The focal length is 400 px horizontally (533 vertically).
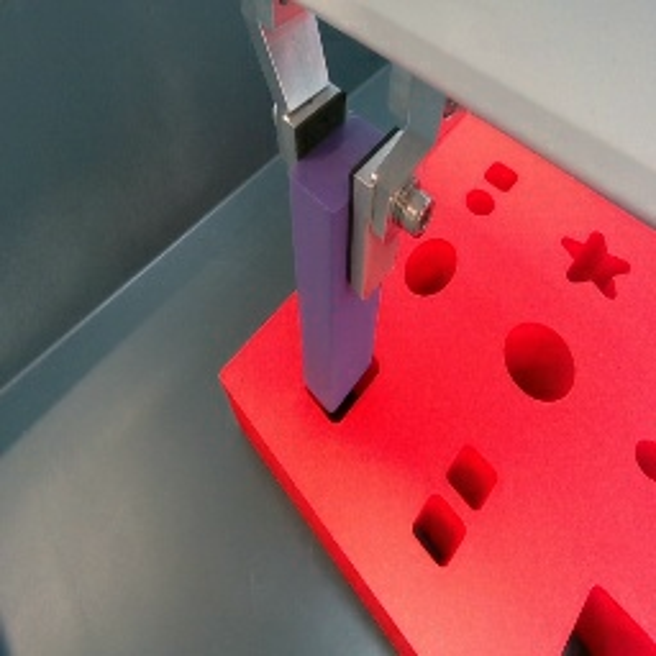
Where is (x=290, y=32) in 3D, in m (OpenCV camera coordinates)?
(-0.009, -0.065, 0.117)

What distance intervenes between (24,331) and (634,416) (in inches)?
14.25

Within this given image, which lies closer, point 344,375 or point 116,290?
point 344,375

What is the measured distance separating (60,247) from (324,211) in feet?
0.757

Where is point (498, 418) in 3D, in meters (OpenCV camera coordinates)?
(0.086, 0.033, 0.193)

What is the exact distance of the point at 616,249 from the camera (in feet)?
0.764

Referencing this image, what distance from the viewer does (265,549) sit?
0.724 ft

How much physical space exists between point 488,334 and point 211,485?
0.559 ft

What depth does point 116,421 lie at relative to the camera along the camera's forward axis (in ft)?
0.844

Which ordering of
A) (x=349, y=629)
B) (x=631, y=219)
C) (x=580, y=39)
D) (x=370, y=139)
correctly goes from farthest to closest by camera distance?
(x=631, y=219)
(x=349, y=629)
(x=370, y=139)
(x=580, y=39)

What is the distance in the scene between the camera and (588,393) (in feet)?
0.645

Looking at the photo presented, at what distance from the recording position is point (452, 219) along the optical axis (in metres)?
0.249

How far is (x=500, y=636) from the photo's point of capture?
0.156 meters

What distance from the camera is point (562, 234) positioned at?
9.42 inches

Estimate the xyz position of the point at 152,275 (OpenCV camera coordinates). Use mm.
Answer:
(-129, -30, 307)

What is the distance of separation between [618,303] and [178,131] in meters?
0.299

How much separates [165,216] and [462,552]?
267mm

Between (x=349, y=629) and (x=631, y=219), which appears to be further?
(x=631, y=219)

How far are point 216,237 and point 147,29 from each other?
0.115 meters

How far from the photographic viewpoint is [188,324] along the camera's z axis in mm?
286

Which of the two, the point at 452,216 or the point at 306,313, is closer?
the point at 306,313

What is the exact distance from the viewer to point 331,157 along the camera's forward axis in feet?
0.420

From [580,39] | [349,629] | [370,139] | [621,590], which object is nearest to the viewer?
[580,39]
